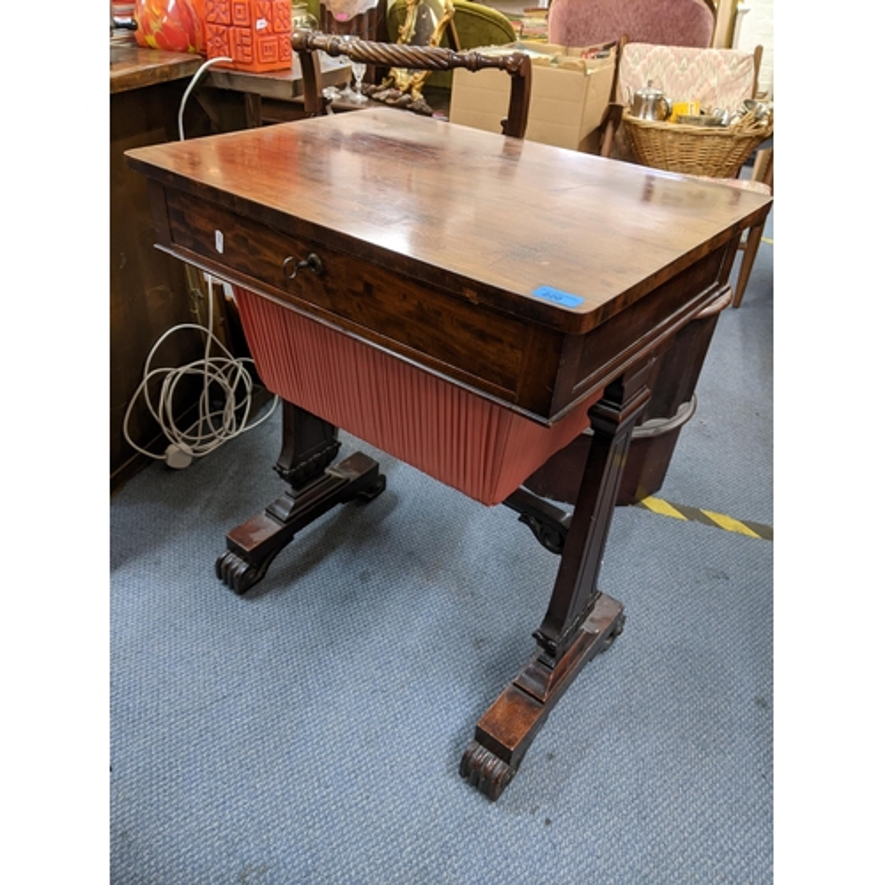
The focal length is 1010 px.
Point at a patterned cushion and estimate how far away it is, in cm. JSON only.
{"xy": [687, 75], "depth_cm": 339.5}
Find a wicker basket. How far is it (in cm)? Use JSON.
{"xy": [696, 146], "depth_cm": 307.4}
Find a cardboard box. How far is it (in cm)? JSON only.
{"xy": [551, 94], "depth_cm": 311.8}
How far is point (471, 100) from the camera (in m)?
3.217
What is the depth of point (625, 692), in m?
2.020
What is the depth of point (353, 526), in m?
2.315
